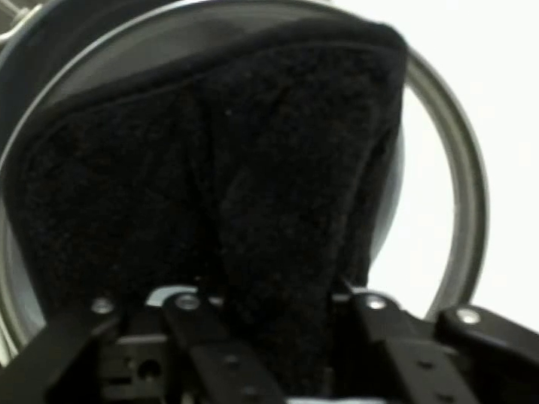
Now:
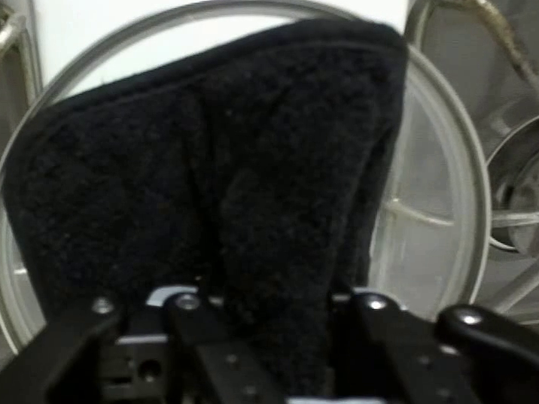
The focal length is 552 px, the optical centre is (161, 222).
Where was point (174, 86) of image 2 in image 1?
moved
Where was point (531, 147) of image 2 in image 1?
out of view
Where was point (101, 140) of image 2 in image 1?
moved
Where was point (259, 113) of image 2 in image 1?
moved
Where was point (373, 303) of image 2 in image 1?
on the gripper
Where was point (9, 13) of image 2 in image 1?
hidden
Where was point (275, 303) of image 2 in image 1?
on the gripper
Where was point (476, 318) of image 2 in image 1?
on the gripper
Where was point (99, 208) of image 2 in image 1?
moved
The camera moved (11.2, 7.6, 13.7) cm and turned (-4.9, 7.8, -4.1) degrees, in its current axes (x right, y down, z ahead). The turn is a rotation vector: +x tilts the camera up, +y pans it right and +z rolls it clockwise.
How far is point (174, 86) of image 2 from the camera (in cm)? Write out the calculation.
In image 1: it moved, so can't triangulate
Depth by eye ≈ 15.1 cm
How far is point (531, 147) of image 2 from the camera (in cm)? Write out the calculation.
In image 1: out of view, so can't triangulate
Depth by eye ≈ 30.0 cm
